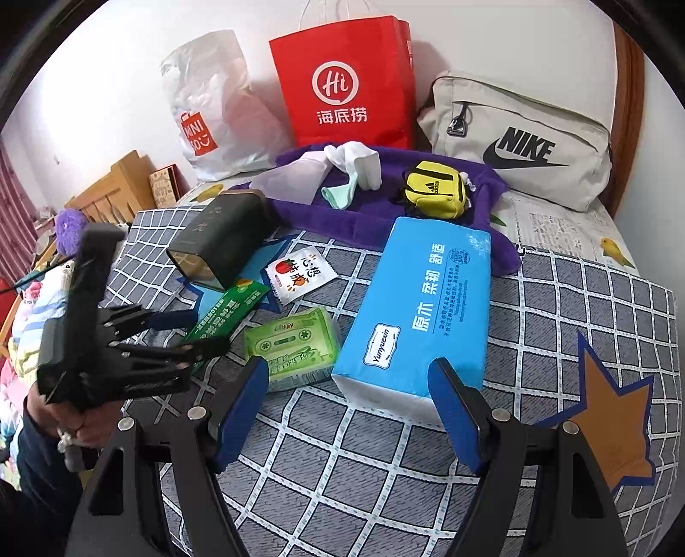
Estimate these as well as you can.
1. Out of the point at (418,402) and the point at (403,100), which is closer in? Format: JSON
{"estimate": "point at (418,402)"}
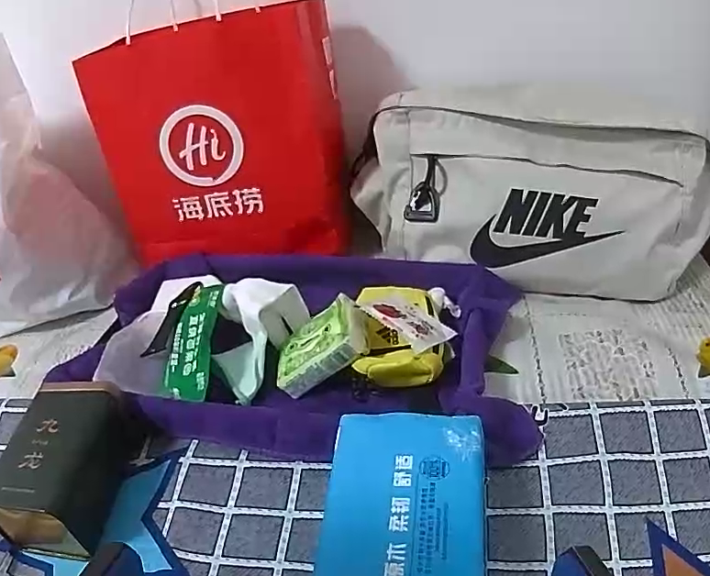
2. Out of the point at (332,149) and the point at (535,466), which is closer in? Format: JSON
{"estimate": "point at (535,466)"}
